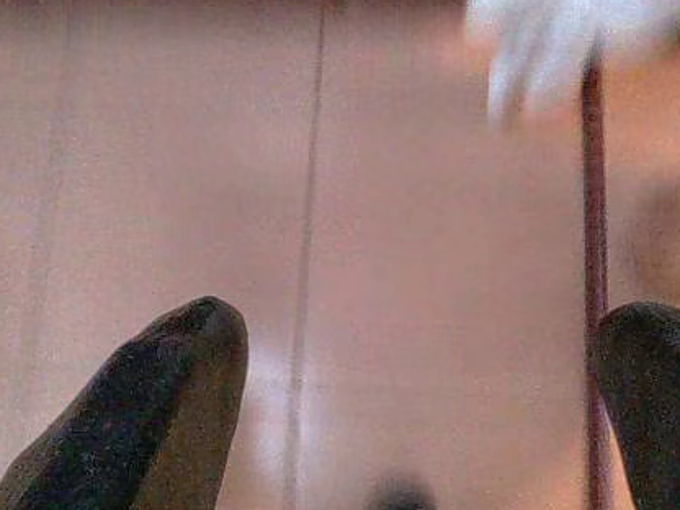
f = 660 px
estimated depth of pixel (44, 95): 79.1 centimeters
Euclidean pixel (44, 95)–pixel (483, 362): 58.9 centimeters
farther object (pixel (458, 357) | pixel (136, 345)): pixel (458, 357)
